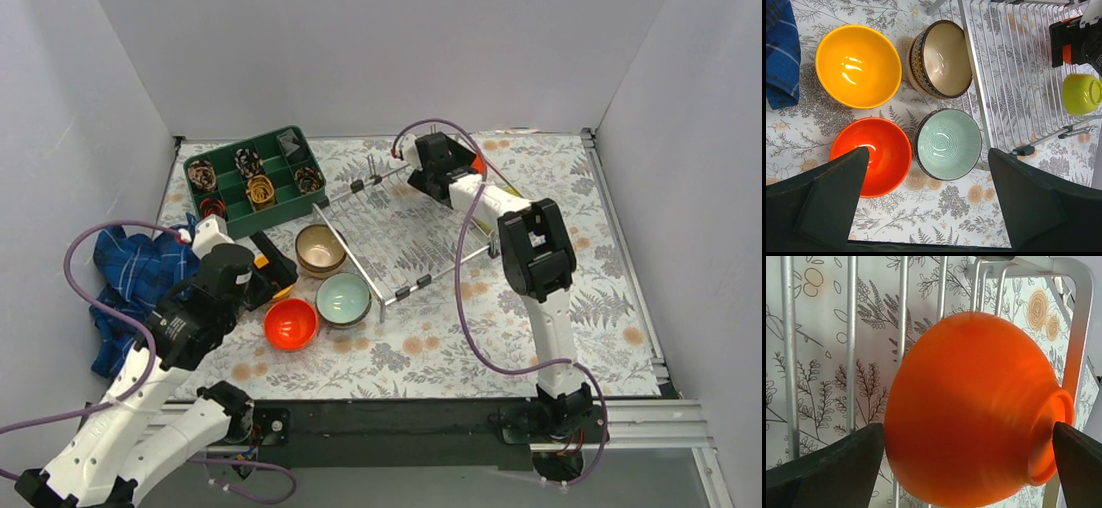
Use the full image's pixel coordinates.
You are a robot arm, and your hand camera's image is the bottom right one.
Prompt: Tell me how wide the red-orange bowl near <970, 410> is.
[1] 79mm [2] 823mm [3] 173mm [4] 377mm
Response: 1

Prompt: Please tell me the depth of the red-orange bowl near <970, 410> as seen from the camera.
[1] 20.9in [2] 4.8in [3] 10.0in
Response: 2

